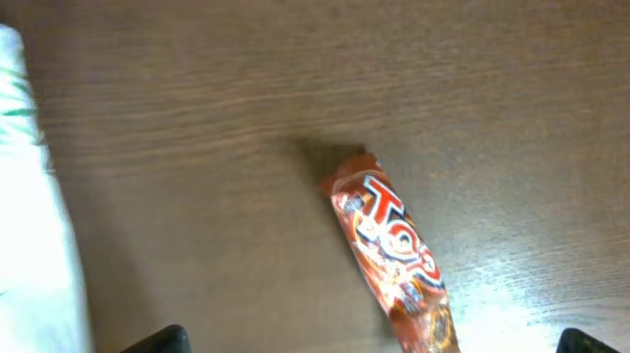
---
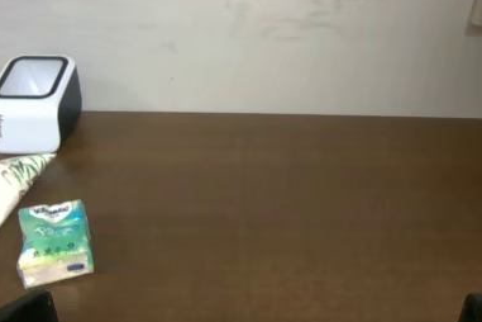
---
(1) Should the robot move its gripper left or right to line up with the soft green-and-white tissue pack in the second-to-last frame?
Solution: left
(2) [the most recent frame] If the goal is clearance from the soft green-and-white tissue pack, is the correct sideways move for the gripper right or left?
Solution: right
